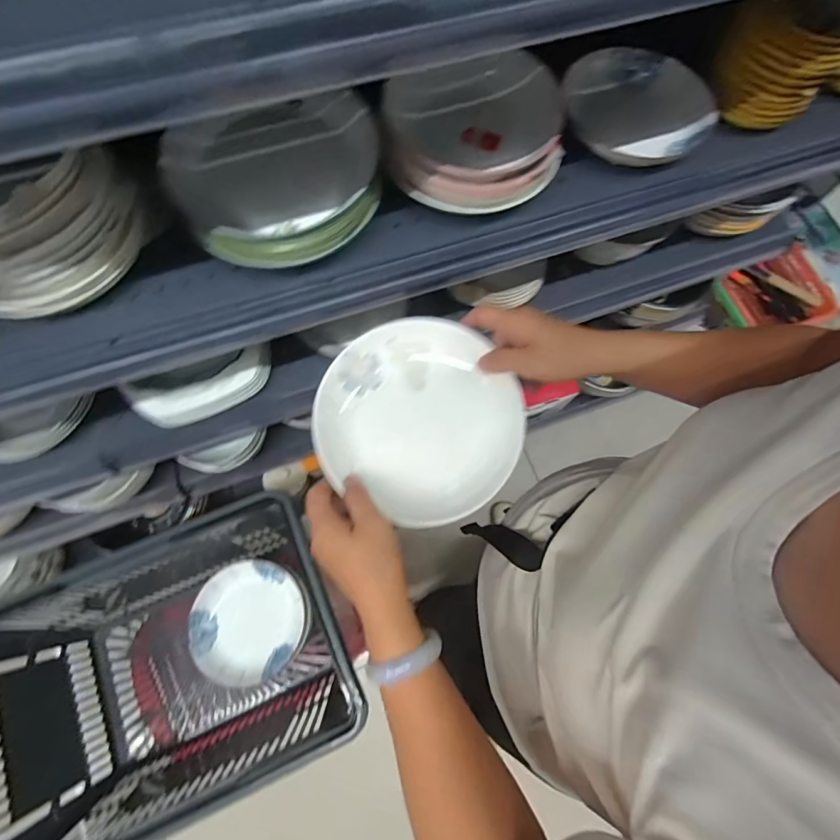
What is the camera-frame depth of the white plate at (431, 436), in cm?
40.9
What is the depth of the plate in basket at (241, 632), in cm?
68.9
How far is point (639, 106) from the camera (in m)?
0.499
